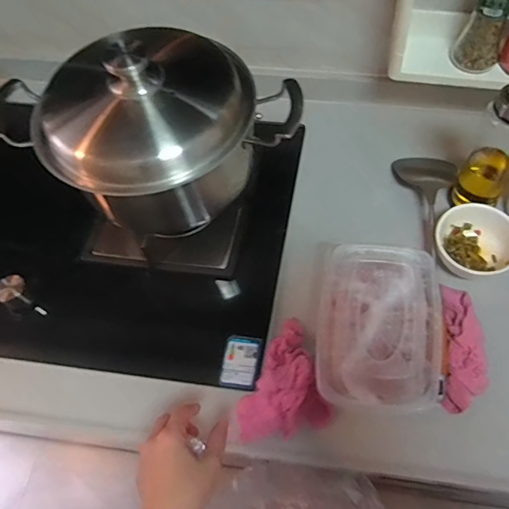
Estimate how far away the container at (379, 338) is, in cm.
58.6
